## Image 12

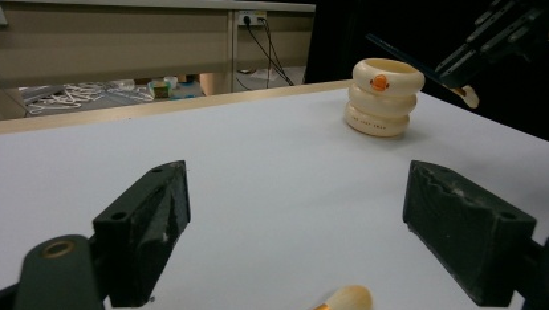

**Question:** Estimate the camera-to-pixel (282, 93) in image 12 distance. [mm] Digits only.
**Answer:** 640

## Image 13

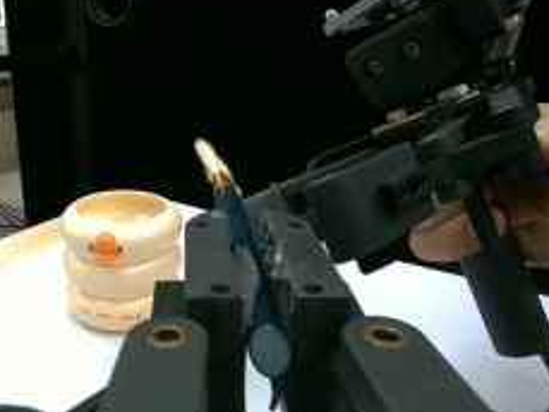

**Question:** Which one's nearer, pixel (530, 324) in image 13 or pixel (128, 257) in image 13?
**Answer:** pixel (530, 324) in image 13

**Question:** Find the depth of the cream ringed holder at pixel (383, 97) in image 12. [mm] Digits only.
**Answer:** 412

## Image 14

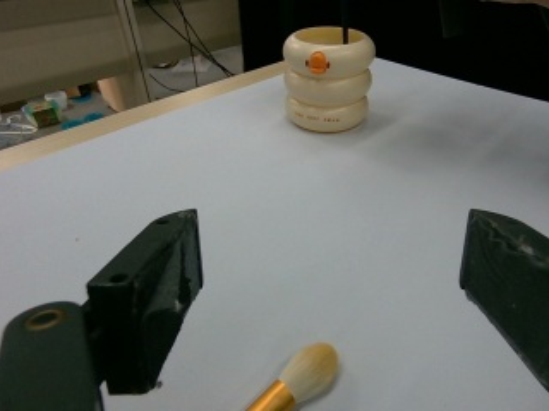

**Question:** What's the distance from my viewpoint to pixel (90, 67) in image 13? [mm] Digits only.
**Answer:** 1395

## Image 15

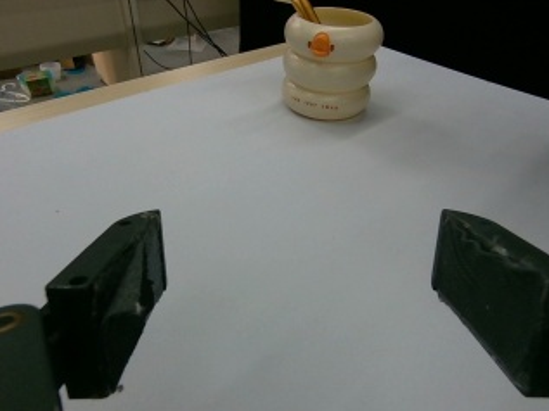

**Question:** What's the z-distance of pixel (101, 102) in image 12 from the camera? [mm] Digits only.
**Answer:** 2048

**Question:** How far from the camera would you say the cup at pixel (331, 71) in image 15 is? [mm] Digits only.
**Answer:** 384

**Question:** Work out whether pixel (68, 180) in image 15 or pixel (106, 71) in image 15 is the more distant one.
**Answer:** pixel (106, 71) in image 15

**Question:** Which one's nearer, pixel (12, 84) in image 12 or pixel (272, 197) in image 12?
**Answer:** pixel (272, 197) in image 12

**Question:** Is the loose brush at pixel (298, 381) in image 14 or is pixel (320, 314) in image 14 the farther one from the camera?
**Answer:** pixel (320, 314) in image 14

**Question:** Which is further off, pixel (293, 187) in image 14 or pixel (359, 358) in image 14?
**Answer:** pixel (293, 187) in image 14

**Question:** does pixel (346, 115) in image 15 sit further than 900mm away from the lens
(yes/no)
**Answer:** No

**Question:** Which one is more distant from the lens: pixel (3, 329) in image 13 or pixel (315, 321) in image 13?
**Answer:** pixel (3, 329) in image 13

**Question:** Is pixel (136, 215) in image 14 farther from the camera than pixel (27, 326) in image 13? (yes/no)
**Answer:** No

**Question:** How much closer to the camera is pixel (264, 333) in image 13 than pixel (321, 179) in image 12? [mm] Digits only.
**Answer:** 261

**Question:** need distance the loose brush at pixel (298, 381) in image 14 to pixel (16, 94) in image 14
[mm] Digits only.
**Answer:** 1747

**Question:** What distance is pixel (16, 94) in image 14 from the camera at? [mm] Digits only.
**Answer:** 1519

